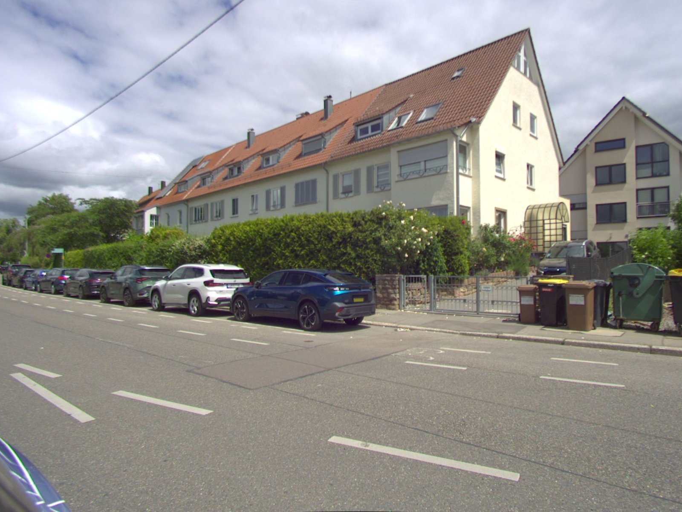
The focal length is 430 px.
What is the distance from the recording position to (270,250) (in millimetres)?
17296

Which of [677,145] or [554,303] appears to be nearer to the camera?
[554,303]

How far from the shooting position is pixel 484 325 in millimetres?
10372

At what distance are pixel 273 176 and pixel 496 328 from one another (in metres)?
23.4

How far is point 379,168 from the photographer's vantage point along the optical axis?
23929 mm

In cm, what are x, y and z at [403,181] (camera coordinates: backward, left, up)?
(-2054, -302, 351)

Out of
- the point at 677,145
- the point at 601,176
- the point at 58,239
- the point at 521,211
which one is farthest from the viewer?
the point at 58,239

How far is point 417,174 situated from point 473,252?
16.5ft

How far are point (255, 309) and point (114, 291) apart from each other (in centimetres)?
929

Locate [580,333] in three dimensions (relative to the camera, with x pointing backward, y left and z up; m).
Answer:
(-8.83, -5.09, -1.60)

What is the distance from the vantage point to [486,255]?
18.1m

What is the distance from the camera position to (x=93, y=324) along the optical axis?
37.7ft

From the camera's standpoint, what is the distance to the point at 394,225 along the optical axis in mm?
13890

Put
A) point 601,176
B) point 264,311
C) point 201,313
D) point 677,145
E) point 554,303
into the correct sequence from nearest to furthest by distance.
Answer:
point 554,303 < point 264,311 < point 201,313 < point 677,145 < point 601,176

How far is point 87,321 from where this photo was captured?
40.2ft

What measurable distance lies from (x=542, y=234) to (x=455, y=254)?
346 inches

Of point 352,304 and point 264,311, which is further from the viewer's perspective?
point 264,311

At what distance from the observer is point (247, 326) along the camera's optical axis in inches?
451

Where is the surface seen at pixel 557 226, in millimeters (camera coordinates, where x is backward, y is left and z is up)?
(-23258, -12102, 1592)

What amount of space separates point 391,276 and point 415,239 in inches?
61.6

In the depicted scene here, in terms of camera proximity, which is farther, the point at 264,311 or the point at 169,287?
the point at 169,287

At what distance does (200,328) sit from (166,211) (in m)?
36.7

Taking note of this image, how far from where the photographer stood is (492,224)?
20017mm
